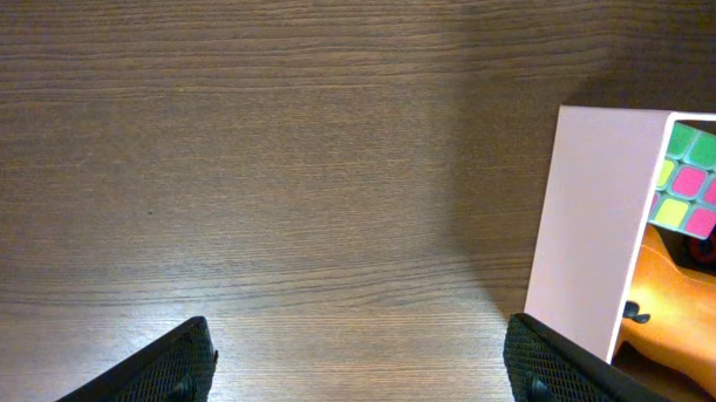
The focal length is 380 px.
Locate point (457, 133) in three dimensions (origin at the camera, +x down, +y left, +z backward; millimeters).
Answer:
(-48, -70, -267)

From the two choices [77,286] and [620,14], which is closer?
[620,14]

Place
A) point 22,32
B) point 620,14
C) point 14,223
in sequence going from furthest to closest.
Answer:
point 14,223
point 22,32
point 620,14

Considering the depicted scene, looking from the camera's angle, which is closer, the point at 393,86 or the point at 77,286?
the point at 393,86

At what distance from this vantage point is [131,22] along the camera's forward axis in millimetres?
259

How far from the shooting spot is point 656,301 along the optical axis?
8.72 inches

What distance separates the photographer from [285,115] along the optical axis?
27.0 cm

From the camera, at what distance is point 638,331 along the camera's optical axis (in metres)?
0.243

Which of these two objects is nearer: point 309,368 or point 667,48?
point 667,48

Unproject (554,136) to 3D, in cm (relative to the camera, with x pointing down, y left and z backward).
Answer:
(-4.5, -13.9, -26.4)

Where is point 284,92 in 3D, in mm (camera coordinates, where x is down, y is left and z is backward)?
(-76, 51, -266)

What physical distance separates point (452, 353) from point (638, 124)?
8.63 inches

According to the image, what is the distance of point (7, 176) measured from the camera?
291 millimetres

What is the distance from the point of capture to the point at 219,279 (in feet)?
1.003

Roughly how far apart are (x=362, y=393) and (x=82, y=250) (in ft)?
0.848

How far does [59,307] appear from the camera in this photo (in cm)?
32.0

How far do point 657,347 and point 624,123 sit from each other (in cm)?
16.1

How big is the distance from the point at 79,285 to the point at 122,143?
0.129 metres

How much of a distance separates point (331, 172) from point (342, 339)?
0.459 feet

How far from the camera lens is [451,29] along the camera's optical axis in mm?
250

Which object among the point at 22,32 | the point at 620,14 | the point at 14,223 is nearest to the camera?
the point at 620,14

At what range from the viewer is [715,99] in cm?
25.3

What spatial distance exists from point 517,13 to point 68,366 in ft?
1.495
